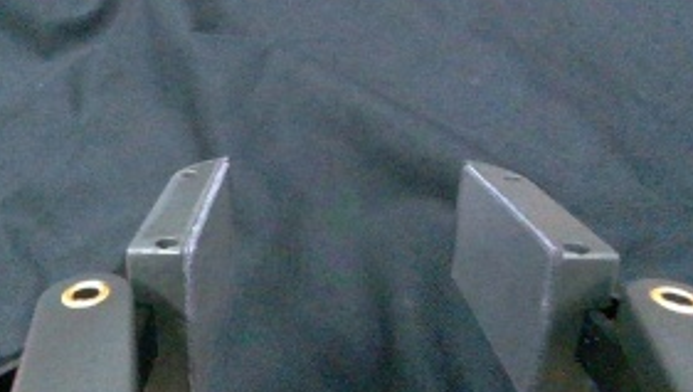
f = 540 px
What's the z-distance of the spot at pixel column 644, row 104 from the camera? Depth: 0.199 m.
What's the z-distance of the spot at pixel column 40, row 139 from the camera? Depth: 0.193 m.
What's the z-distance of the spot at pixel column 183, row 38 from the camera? Depth: 0.224 m.
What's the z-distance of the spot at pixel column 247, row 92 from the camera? Depth: 0.207 m.
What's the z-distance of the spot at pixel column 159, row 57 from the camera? Depth: 0.217 m.
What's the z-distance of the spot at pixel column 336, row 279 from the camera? Depth: 0.165 m.
